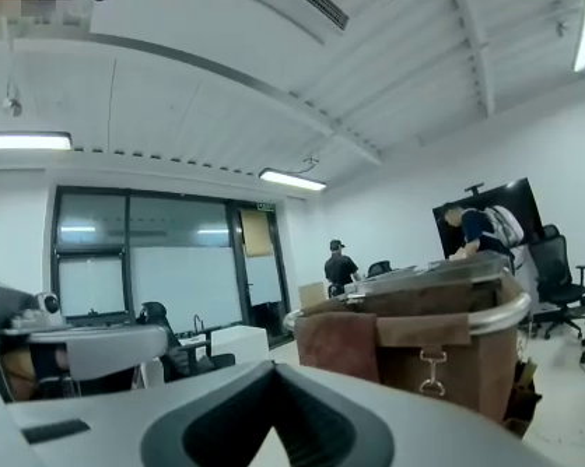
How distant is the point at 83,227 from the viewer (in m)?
2.13

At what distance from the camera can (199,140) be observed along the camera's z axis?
93.86 inches

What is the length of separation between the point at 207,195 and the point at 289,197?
1.47 m

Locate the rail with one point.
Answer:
(486, 316)

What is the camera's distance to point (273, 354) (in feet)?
10.75

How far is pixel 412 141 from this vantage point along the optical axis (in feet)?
10.19

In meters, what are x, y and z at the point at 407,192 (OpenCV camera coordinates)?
(1.835, -0.674, 3.175)

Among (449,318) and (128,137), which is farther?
(128,137)

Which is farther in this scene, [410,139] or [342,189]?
[342,189]

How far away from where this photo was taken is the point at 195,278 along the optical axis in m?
2.99

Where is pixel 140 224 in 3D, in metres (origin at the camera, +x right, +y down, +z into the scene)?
(-2.197, -0.168, 2.655)

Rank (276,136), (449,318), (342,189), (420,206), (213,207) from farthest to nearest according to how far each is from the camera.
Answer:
(342,189) → (213,207) → (420,206) → (276,136) → (449,318)

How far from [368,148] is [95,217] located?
13.425 feet

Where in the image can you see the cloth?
(336, 337)

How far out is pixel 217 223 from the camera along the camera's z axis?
3.46 meters

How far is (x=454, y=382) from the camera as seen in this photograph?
0.583 ft

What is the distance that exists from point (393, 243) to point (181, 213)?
11.358 feet

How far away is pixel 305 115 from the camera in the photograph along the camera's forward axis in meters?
2.09

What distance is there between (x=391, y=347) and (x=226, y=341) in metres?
2.47
